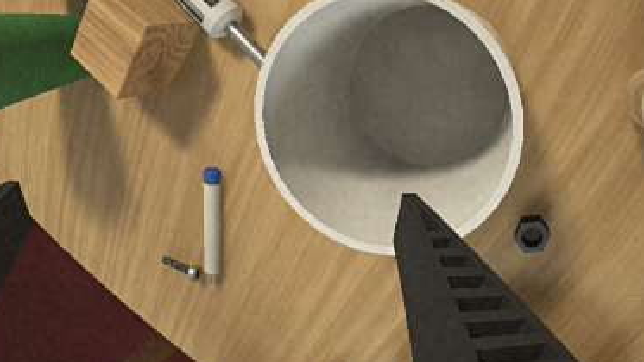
Operator: How much distance separates the camera from the surface at 239,195? (Unit: m) No need to be exact.
Robot: It's 0.28 m away.
Operator: what depth is the mug at 387,100 at
(Unit: m) No need to be exact.
Robot: The camera is 0.22 m from the mug at 387,100.
Operator: Compared with the block at 133,38, is the surface at 351,333 farther from the camera? Yes or no?
Robot: yes
